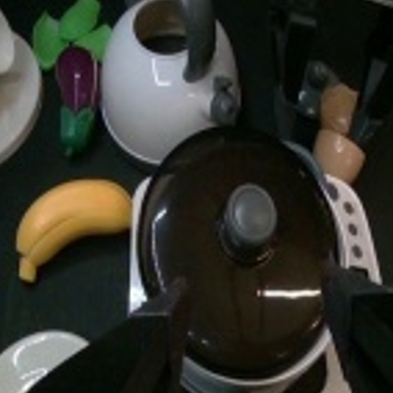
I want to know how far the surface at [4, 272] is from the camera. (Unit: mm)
It's about 329 millimeters away.
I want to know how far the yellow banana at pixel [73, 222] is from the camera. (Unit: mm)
It's about 316 millimeters away.
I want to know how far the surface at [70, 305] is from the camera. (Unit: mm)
It's about 318 millimeters away.
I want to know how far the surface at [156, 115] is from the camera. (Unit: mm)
It's about 334 millimeters away.
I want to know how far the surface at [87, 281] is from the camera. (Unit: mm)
It's about 326 millimeters away.
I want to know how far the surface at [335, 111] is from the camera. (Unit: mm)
It's about 360 millimeters away.
